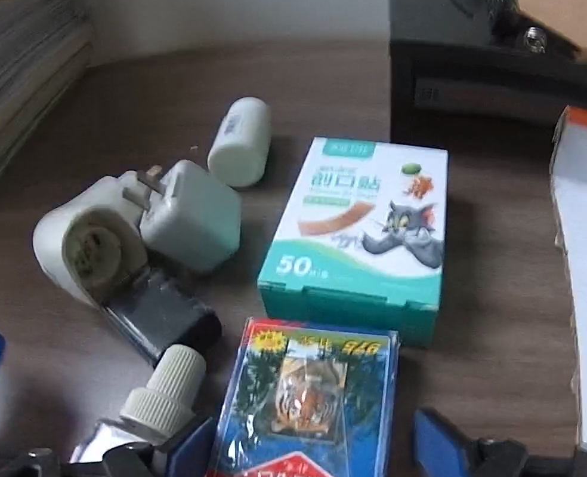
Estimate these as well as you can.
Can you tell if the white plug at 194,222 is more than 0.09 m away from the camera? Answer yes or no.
Yes
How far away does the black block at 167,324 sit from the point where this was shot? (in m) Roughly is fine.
0.17
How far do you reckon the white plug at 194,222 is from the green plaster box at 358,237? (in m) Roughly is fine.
0.07
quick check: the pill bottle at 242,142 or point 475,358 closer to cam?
point 475,358
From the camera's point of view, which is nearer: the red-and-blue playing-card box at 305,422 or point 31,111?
red-and-blue playing-card box at 305,422
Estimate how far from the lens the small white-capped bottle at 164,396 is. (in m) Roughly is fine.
0.15
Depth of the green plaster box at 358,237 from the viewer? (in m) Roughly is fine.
0.18
